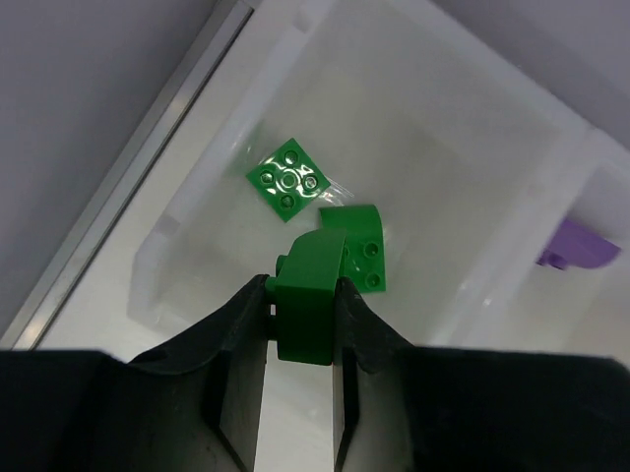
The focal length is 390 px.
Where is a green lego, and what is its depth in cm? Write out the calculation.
Pixel: (287, 177)
Endpoints: (269, 156), (308, 203)
Size in pixels = √((308 − 269)² + (203 − 156)²) = 61 px
Actual size ≈ 3.3 cm
Depth = focal length × actual size / size in pixels = 390 × 3.3 / 61 = 21.1 cm
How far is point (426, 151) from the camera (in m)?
0.230
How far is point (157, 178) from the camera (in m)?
0.215
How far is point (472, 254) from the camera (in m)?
0.235
